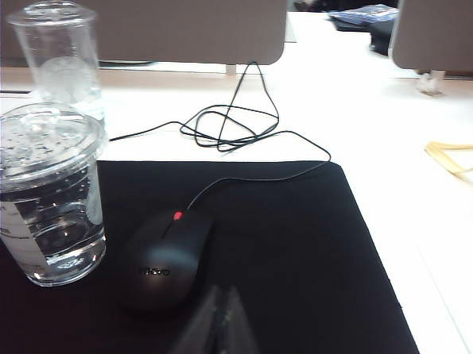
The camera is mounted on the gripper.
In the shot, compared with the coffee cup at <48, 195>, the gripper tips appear lower.
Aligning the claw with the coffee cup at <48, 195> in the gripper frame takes 0.123 metres left and 0.052 metres down.
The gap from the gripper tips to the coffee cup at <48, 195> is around 0.176 metres.
